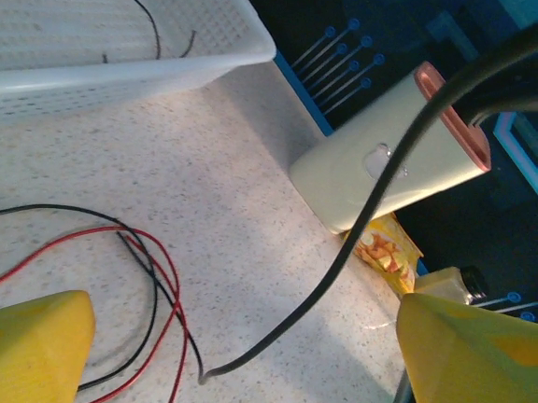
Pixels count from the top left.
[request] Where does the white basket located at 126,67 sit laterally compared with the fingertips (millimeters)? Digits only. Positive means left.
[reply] 83
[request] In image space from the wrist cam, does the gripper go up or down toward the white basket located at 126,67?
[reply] up
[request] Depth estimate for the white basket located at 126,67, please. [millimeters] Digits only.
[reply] 253
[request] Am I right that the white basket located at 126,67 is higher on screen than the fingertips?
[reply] yes
